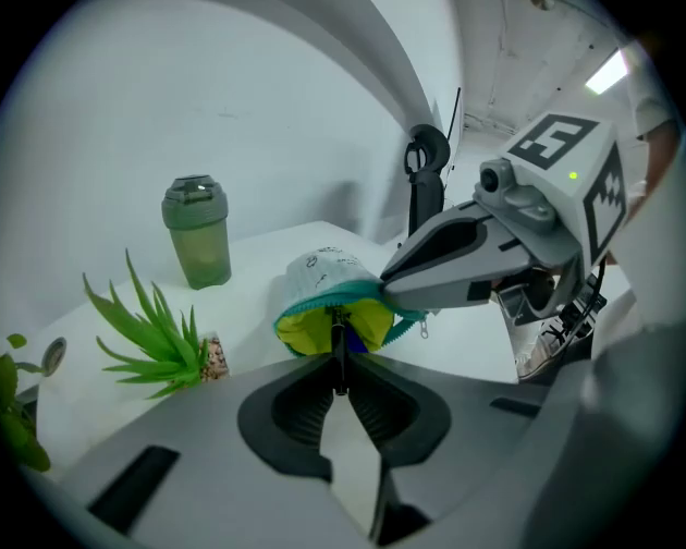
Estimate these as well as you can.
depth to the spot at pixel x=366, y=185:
32.4 in
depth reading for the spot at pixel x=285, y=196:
18.7 in
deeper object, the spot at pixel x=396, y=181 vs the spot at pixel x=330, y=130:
The spot at pixel x=396, y=181
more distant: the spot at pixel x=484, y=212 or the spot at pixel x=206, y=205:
The spot at pixel x=206, y=205
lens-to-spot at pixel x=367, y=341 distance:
5.5 in
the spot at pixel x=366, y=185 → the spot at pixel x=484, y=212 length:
33.3 in
